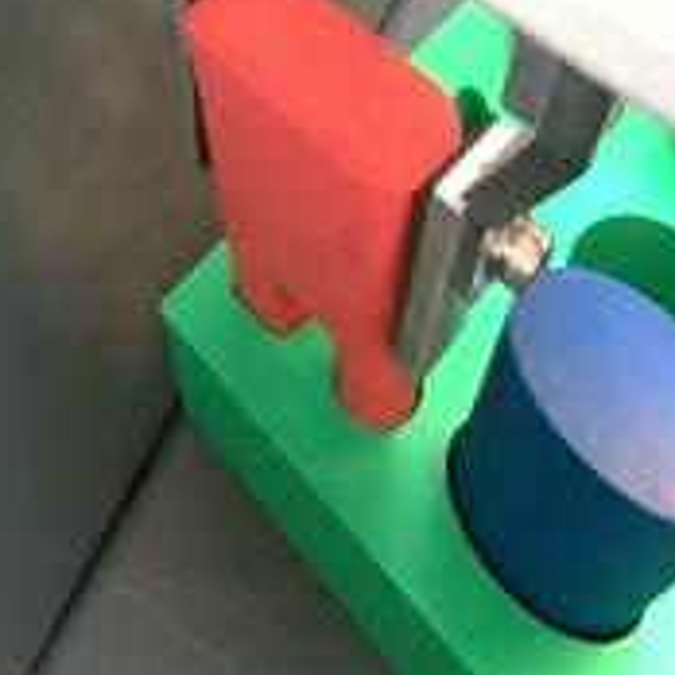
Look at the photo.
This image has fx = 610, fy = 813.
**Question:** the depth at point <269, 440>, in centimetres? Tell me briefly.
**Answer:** Point <269, 440> lies at roughly 17.0 centimetres from the camera.

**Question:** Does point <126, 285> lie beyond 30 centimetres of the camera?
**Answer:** No

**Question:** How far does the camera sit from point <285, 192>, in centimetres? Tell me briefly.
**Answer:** The distance between the lens and point <285, 192> is 14.0 centimetres.

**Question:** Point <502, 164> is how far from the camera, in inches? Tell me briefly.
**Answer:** Point <502, 164> sits 4.3 inches from the camera.

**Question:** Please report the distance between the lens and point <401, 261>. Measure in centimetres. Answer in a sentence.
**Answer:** From where the picture was taken, point <401, 261> is about 13.1 centimetres away.

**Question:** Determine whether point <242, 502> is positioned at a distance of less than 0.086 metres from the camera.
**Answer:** No

